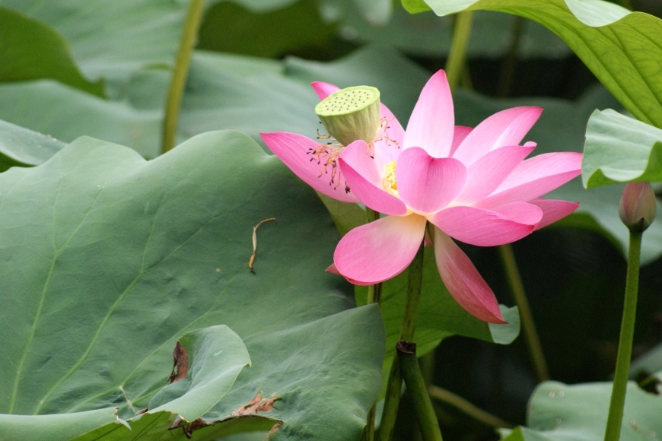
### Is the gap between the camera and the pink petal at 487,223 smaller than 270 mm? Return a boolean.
false

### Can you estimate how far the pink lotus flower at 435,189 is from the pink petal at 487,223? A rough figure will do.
Close to 40 mm.

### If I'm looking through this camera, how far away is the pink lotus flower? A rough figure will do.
Approximately 688 mm.

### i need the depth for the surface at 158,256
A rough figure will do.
Close to 773 mm.

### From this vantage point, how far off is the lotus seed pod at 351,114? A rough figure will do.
Depth: 684 mm.

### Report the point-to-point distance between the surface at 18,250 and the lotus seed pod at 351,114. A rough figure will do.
274 mm

